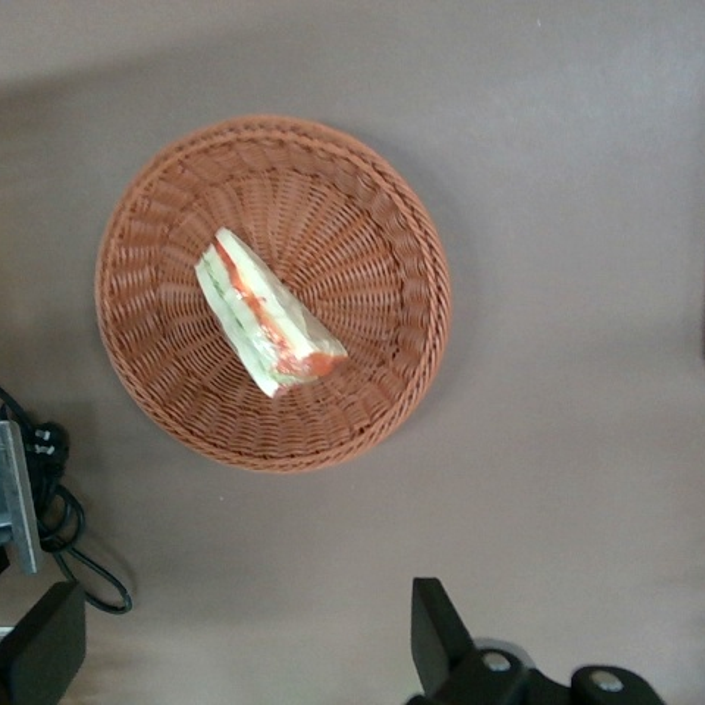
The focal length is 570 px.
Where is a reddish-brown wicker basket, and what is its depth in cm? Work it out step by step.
Pixel: (310, 197)
Edges: (272, 116), (272, 470)
Size in the image = 470 - 116 = 354 px
Actual size ≈ 29.2 cm
Distance from the camera = focal length * actual size / size in the image = 570 * 29.2 / 354 = 47.0 cm
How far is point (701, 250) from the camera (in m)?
0.48
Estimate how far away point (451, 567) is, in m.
0.58
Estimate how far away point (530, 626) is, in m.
0.59
